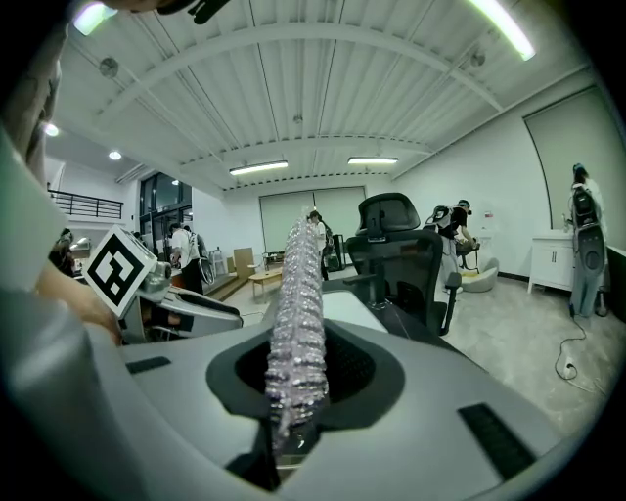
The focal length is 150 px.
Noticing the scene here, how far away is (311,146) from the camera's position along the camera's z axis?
241.6 cm

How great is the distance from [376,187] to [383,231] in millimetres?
4568

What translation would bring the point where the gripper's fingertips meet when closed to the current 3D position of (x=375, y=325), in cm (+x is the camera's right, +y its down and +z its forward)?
(19.7, 18.2, 28.5)

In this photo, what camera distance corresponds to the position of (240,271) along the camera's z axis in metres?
4.18

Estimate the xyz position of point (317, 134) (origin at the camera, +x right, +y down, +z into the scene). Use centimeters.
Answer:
(10.5, -202.9, 228.7)

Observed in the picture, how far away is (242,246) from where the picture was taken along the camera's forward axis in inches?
167.95

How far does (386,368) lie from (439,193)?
416.7 cm

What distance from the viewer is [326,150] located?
2863 millimetres

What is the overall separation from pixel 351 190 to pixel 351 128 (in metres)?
2.39

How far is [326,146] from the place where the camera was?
7.974 ft

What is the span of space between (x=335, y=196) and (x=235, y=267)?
3845 mm

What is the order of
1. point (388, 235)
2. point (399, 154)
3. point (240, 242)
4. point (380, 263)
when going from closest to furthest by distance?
point (380, 263) → point (388, 235) → point (399, 154) → point (240, 242)

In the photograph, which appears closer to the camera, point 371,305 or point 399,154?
point 371,305

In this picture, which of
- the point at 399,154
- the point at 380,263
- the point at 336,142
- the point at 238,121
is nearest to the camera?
the point at 380,263

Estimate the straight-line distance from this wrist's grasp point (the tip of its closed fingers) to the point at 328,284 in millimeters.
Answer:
765

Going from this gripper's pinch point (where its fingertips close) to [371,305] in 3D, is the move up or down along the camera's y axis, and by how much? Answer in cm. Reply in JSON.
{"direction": "down", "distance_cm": 16.3}

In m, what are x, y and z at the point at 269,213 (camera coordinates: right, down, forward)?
(-1.278, -1.009, 4.331)

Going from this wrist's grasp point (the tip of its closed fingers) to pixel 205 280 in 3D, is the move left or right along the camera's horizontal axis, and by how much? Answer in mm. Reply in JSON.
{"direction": "left", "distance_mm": 1690}

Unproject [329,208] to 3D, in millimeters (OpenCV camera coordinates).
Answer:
(545, -1184, 4481)

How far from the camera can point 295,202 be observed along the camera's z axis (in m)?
4.38

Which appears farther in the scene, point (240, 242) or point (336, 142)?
point (240, 242)

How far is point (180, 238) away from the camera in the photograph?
182.5 centimetres

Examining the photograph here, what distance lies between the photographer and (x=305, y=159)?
315.2 cm

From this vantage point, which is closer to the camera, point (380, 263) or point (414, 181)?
point (380, 263)

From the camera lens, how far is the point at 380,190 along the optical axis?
4404mm

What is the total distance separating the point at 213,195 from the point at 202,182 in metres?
0.63

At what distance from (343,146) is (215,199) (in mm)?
4002
